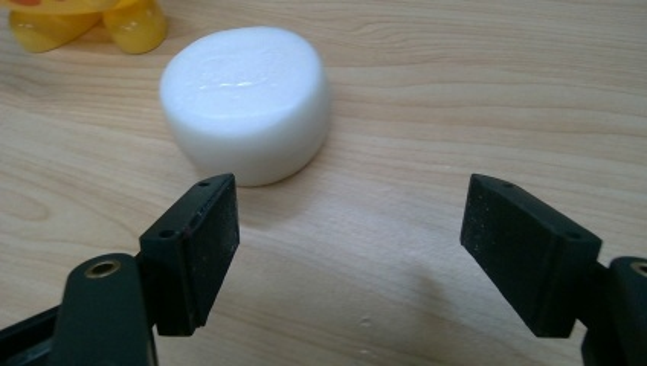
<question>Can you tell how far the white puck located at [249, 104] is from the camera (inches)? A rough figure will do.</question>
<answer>around 5 in</answer>
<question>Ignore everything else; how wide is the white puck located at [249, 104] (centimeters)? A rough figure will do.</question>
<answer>around 6 cm</answer>
